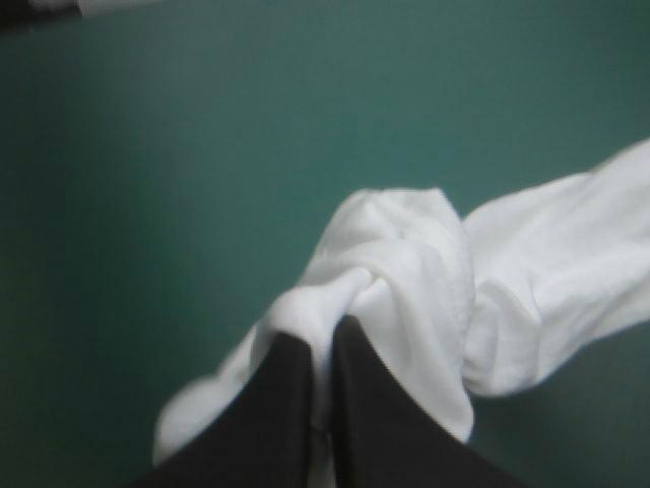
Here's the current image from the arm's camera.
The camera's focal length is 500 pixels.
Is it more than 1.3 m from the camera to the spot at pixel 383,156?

no

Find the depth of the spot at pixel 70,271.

roughly 0.465 m

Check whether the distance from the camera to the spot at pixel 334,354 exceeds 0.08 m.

yes

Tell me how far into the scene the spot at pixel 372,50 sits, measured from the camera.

roughly 0.603 m

